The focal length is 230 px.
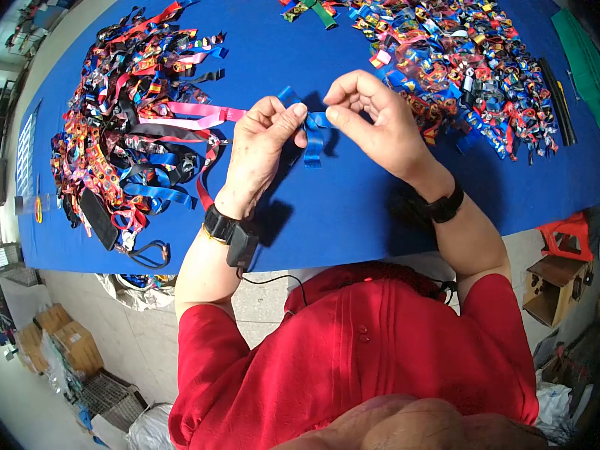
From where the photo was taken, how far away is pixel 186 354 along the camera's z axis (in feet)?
0.804

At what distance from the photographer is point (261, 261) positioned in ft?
1.192

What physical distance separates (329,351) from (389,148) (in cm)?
21.6

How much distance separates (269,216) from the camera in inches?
13.74

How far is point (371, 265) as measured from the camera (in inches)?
17.32

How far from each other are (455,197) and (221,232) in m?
0.296

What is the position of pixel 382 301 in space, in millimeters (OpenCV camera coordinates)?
(106, 98, 270)

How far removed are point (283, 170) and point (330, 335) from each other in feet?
0.776

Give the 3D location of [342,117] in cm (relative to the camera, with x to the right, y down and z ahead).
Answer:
(4.4, -10.8, 21.2)

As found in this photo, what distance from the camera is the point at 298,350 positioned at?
8.95 inches

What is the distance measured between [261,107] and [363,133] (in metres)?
0.128

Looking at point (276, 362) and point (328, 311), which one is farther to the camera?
point (328, 311)

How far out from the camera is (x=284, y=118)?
243 mm

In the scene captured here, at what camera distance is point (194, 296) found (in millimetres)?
313

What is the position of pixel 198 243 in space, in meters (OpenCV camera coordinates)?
(-0.141, 0.027, 0.300)

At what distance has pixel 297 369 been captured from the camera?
0.678 feet

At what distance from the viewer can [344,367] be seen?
7.87 inches

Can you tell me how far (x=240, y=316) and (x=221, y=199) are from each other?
45.21 inches

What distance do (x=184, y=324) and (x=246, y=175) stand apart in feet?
0.796
